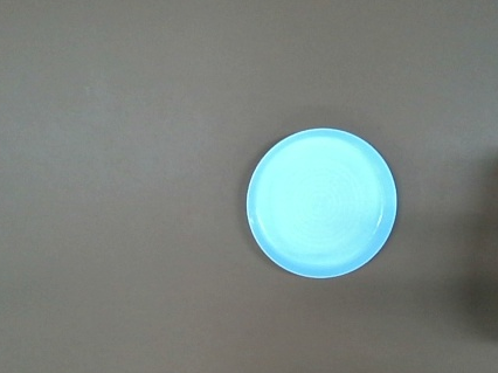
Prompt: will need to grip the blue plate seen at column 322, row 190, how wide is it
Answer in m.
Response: approximately 0.186 meters

